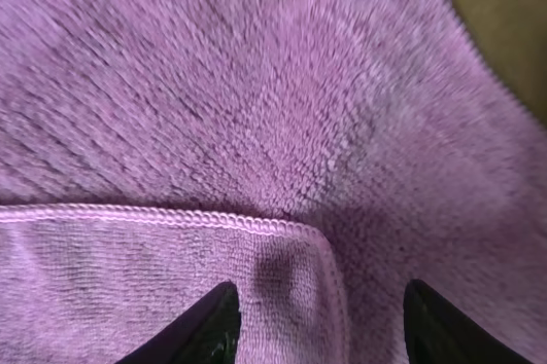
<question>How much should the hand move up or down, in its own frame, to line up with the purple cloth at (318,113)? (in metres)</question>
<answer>Up 0.046 m.</answer>
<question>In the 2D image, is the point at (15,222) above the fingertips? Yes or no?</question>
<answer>Yes.</answer>
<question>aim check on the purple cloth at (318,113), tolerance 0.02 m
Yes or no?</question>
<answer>No.</answer>
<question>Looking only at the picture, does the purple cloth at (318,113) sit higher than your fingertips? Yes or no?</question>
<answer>Yes.</answer>
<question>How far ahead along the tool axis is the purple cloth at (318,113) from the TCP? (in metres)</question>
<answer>Around 0.041 m.</answer>
